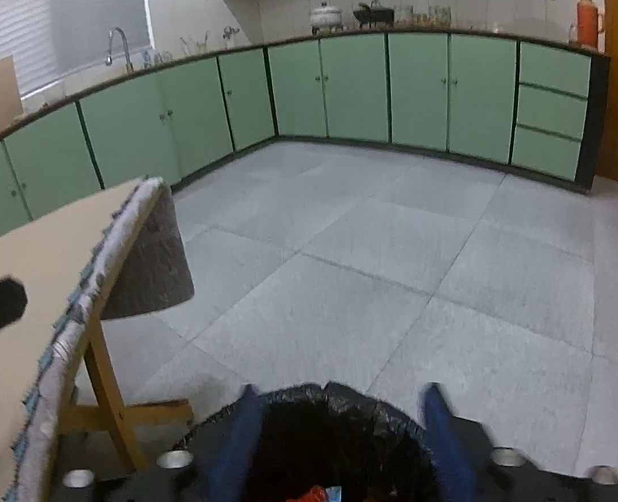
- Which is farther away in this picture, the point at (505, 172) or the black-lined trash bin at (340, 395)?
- the point at (505, 172)
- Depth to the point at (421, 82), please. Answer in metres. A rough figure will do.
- around 1.72 m
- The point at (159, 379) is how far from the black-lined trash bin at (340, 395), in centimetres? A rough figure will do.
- around 64 cm
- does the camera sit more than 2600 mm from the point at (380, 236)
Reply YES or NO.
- NO
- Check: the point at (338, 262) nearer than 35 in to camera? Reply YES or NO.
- NO
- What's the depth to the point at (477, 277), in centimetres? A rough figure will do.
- around 98 cm
